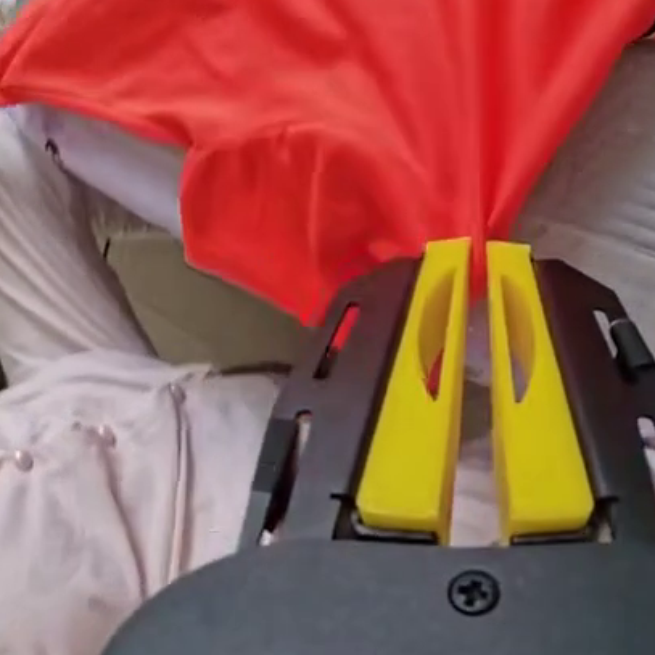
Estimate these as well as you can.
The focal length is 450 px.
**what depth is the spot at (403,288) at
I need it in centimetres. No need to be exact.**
About 10 cm.

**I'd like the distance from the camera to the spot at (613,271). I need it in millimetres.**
About 180 mm.

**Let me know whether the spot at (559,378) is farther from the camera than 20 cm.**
No.

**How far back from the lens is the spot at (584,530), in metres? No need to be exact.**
About 0.06 m.

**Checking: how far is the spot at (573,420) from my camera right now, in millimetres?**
About 68 mm.

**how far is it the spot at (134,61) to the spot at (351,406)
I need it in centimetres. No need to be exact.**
About 37 cm.

